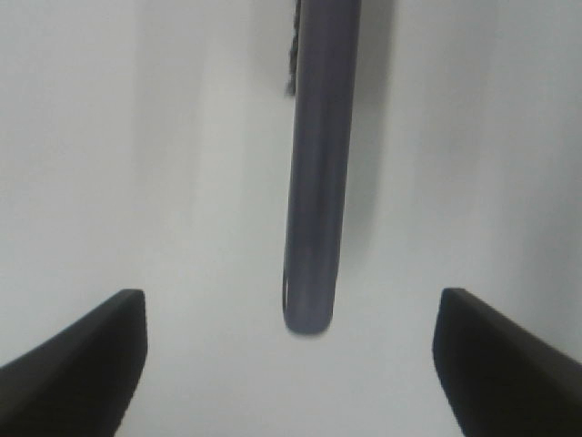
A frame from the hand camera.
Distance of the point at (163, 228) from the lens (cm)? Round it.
approx. 34 centimeters

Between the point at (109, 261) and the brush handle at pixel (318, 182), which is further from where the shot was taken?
the point at (109, 261)

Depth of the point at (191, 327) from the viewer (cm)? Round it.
approx. 35 centimeters

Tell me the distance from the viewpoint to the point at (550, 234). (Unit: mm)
approx. 334 millimeters

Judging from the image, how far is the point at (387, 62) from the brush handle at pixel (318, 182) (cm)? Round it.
approx. 16 centimeters

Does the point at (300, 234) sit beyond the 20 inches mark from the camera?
nope

